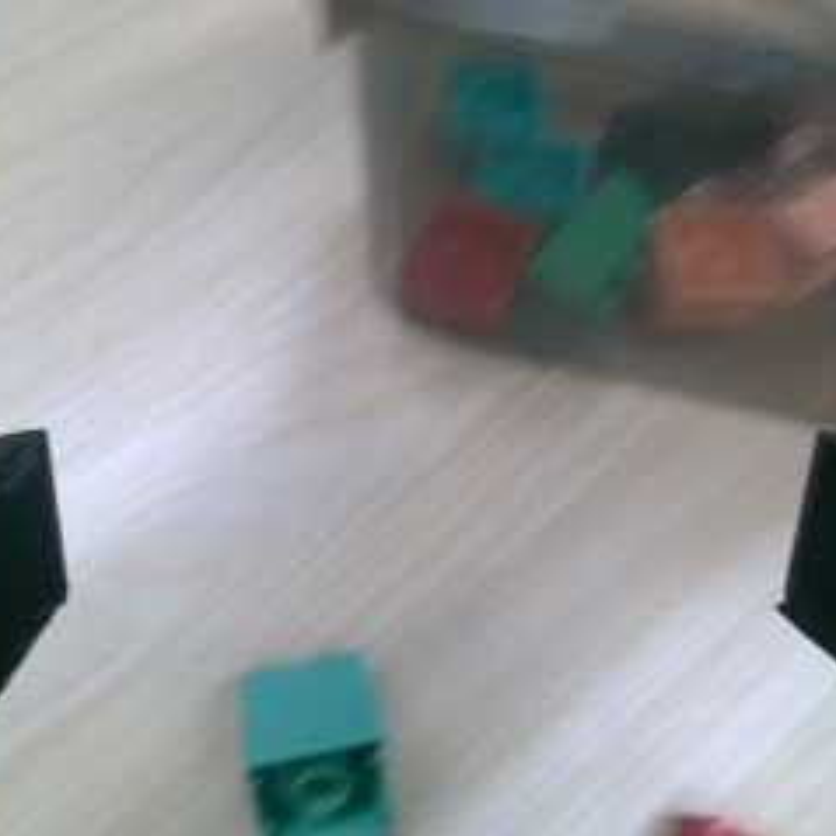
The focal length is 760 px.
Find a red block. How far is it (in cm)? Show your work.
Location: (477, 239)
Opposite edges: (418, 241), (514, 283)
Size in the image = √((514 - 418)² + (283 - 241)²) = 105 px
Actual size ≈ 2.8 cm
Distance = focal length × actual size / size in the image = 760 × 2.8 / 105 = 20.3 cm
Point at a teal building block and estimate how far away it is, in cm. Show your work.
Location: (313, 718)
Opposite edges: (247, 758), (379, 743)
Size in the image = √((379 - 247)² + (758 - 743)²) = 133 px
Actual size ≈ 3.0 cm
Distance = focal length × actual size / size in the image = 760 × 3.0 / 133 = 17.1 cm
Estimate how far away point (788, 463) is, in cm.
22.9
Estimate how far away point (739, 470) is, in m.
0.228
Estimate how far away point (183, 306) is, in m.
0.248
